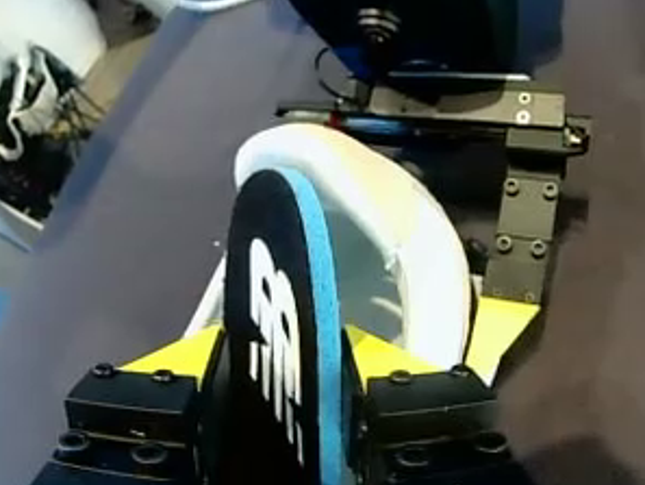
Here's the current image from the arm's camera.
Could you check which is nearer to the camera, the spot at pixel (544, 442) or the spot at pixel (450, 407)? The spot at pixel (450, 407).
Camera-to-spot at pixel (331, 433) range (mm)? About 94 millimetres.
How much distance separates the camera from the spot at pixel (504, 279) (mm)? About 140 millimetres.
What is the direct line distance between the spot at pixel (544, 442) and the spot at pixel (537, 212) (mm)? About 91 millimetres.
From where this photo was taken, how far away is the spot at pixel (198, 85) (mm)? About 382 millimetres.
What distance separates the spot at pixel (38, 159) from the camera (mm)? About 1928 millimetres.
